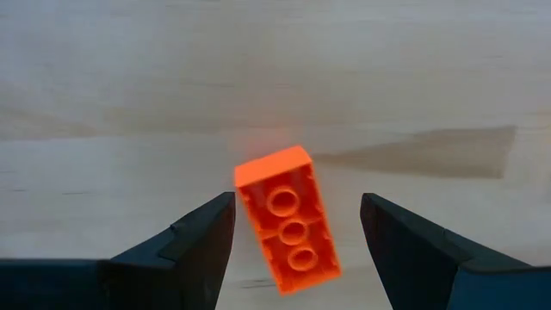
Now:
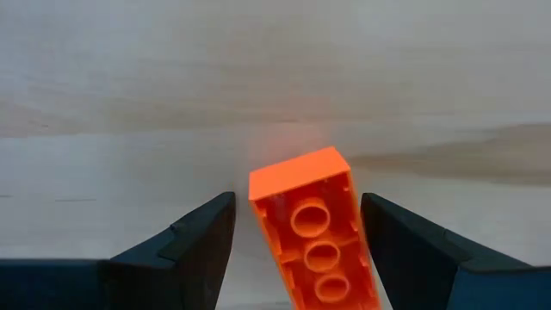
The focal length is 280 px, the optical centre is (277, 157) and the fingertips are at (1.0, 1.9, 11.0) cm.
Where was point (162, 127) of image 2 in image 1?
[158, 132]
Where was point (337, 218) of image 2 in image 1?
[304, 201]
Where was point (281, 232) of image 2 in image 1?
[261, 213]
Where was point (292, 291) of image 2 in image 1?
[270, 262]
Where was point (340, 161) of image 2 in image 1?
[305, 156]
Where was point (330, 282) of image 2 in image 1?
[300, 253]
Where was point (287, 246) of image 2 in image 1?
[265, 225]
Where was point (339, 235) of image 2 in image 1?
[306, 215]
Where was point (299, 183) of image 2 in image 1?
[274, 173]
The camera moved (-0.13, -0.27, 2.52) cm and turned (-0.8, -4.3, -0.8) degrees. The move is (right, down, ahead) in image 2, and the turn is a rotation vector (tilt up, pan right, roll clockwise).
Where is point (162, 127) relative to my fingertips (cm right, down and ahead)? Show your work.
Same point in image 1: (158, 132)
Lens distortion: small
With the camera's turn undone = (158, 132) rotated by (0.8, 4.3, 0.8) degrees = (182, 127)
Shift in x = 182 - 162 = 20 px
Pixels from centre = 182 - 277 = -95 px
Depth = (focal length · move right - pixels from centre · move ahead) / shift = (280 · (-0.13) - (-95) · 2.52) / 20 = (-36.4 - (-239.4)) / 20 = 203 / 20 = 10.2 cm
Right of the camera = (x - centre x) · depth / focal length = (162 - 277) · 10.2 / 280 = -4.2 cm
Down from the camera = (y - centre y) · depth / focal length = (127 - 157) · 10.2 / 280 = -1.1 cm
From the fingertips = (right, down, depth) - fingertips = (-4.2, -1.1, 10.2) - (1.0, 1.9, 11.0) = (-5.2, -3.0, -0.8) cm
Would closing now pinch that exact spot? no
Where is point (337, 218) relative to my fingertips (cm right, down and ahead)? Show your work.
Same point in image 1: (304, 201)
Lens distortion: small
With the camera's turn undone = (304, 201) rotated by (0.8, 4.3, 0.8) degrees = (325, 198)
Shift in y = 198 - 218 = -20 px
Pixels from centre = 198 - 157 = 41 px
Depth = (focal length · move down - pixels from centre · move ahead) / shift = (280 · (-0.27) - 41 · 2.52) / (-20) = (-75.6 - 103.32) / (-20) = -178.92 / (-20) = 8.9 cm
Right of the camera = (x - centre x) · depth / focal length = (337 - 277) · 8.9 / 280 = 1.9 cm
Down from the camera = (y - centre y) · depth / focal length = (218 - 157) · 8.9 / 280 = 1.9 cm
From the fingertips = (right, down, depth) - fingertips = (1.9, 1.9, 8.9) - (1.0, 1.9, 11.0) = (0.9, 0.0, -2.1) cm
Would closing now pinch that exact spot? yes
